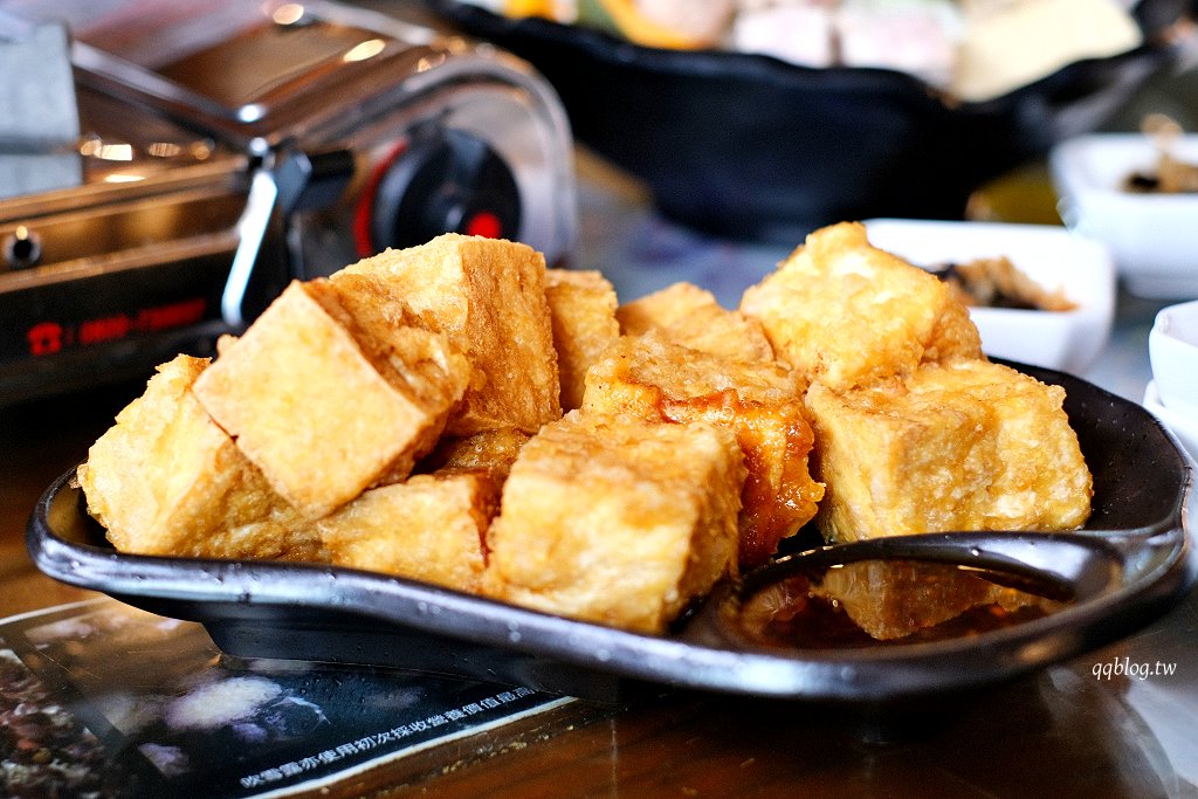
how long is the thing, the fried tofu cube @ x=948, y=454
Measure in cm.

5

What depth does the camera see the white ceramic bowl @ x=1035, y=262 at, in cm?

48

